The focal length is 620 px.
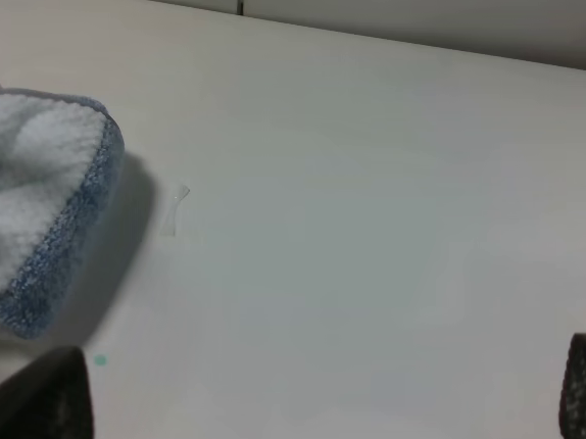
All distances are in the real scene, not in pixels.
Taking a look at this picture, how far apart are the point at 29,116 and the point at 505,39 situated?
491 mm

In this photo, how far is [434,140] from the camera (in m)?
0.57

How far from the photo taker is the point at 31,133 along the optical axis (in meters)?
0.42

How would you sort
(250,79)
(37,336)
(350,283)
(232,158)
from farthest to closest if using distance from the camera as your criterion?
(250,79) → (232,158) → (350,283) → (37,336)

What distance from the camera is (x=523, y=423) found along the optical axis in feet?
1.31

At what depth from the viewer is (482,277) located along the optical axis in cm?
47.4

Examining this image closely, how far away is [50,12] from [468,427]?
0.53 meters

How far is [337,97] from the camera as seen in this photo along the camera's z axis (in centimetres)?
59.4

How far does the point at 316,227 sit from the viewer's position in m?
0.49

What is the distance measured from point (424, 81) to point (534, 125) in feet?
0.38

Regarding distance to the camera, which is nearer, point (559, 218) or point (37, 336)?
point (37, 336)

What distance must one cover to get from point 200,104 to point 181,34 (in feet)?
0.35

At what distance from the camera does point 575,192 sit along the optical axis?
0.55m

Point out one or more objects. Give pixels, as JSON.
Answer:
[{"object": "tiny clear scrap", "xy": [173, 224]}]

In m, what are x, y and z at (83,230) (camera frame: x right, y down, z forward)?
(-0.135, 0.007, 0.407)

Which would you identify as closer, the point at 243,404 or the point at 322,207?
the point at 243,404

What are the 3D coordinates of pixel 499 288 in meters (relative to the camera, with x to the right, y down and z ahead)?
(0.156, 0.052, 0.469)

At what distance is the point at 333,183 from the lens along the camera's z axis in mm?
520
